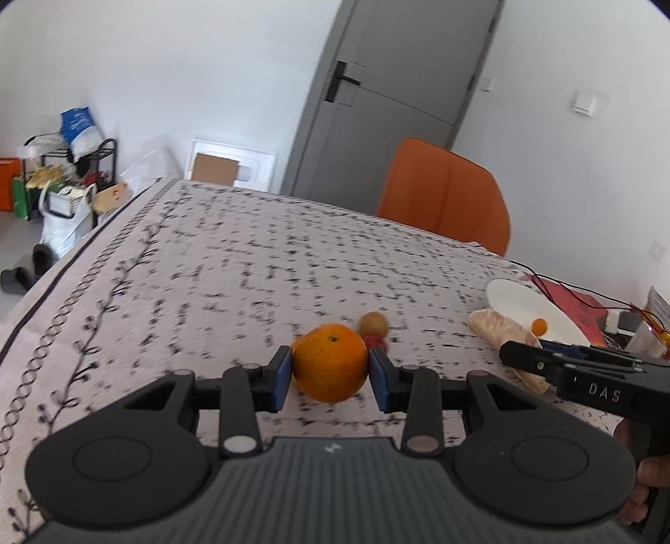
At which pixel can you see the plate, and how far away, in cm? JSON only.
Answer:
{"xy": [519, 299], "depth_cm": 38.9}

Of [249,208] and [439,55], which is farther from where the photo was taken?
[439,55]

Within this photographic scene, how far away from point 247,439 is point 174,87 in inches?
69.66

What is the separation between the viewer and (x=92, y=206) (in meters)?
1.171

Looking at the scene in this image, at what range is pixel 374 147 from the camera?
1615 mm

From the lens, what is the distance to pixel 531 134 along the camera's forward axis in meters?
1.069

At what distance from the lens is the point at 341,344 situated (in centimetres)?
14.2

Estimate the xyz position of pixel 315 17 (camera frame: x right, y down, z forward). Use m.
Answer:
(-0.085, -1.326, 1.160)

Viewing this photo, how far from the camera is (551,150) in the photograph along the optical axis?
96.5 centimetres

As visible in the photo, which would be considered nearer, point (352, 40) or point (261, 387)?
point (261, 387)

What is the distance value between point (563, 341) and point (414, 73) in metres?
1.603

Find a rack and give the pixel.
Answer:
(70, 176)

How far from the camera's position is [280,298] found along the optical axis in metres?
0.268

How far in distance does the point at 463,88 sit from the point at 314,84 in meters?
0.875

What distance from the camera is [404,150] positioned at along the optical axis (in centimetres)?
73.3

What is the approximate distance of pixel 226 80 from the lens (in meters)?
1.289

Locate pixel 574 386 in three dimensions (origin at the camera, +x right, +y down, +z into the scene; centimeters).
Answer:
(13.7, 6.0, 13.0)

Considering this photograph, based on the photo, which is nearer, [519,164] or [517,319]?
[517,319]

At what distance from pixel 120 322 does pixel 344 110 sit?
159.9 cm
